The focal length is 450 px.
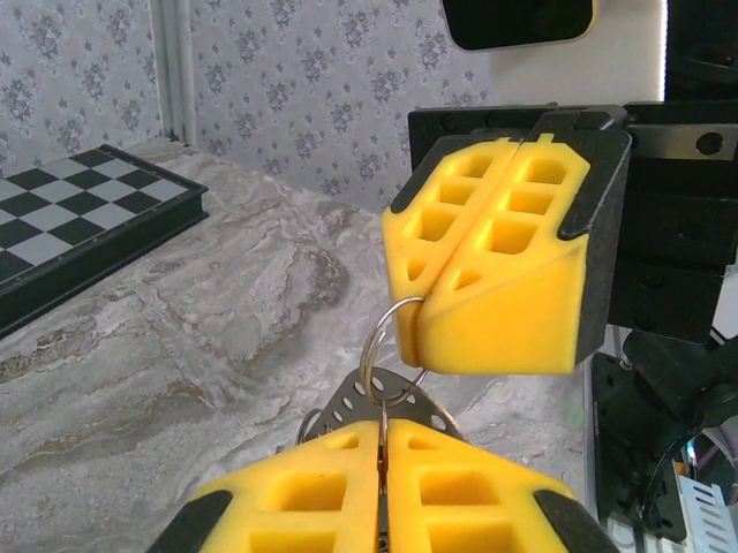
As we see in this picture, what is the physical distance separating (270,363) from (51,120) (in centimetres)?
47.8

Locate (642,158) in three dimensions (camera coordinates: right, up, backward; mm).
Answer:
(78, 35, -131)

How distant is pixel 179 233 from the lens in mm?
565

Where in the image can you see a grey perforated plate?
(346, 403)

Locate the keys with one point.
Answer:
(383,413)

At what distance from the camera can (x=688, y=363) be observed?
35.2cm

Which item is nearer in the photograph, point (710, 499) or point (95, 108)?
point (710, 499)

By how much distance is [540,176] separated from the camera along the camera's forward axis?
4.50 inches

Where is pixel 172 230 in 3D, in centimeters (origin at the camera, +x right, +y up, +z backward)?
(-24.9, 5.7, -55.5)

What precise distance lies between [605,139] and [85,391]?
16.60 inches

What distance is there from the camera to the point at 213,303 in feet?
1.586

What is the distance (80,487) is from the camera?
0.319m

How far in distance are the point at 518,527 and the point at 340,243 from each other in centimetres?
56.6

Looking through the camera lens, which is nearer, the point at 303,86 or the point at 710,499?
the point at 710,499

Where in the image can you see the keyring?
(378, 336)

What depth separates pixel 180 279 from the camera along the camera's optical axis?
50.2 cm

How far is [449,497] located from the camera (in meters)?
0.072

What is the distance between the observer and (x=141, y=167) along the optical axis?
0.593 m

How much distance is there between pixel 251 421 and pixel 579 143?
352 mm

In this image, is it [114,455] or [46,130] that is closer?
[114,455]
